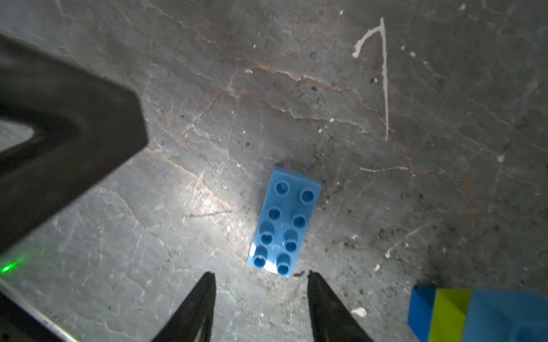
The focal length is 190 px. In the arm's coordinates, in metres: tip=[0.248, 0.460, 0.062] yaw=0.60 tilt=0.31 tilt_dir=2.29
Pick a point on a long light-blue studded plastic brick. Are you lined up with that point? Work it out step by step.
Long light-blue studded plastic brick: at (284, 225)
Spot straight below the gripper: (267, 250)
Gap right in the picture ≈ 0.011 m
Gap up in the picture ≈ 0.016 m
Picture right, in the arm's axes = (cos(yaw), sin(yaw)) = (cos(0.60), sin(0.60)) = (0.825, 0.565)
Picture up, in the arm's axes = (-sin(yaw), cos(yaw)) = (-0.565, 0.825)
Move = gap right · picture right + gap up · picture up = 0.011 · (0.825, 0.565) + 0.016 · (-0.565, 0.825) = (0.000, 0.019) m
Target = tip + move = (0.248, 0.460) + (0.000, 0.019) = (0.248, 0.479) m
Length of the move = √(0.000² + 0.019²) = 0.019 m
Lined up (within 0.02 m)? 0.019 < 0.02, so yes
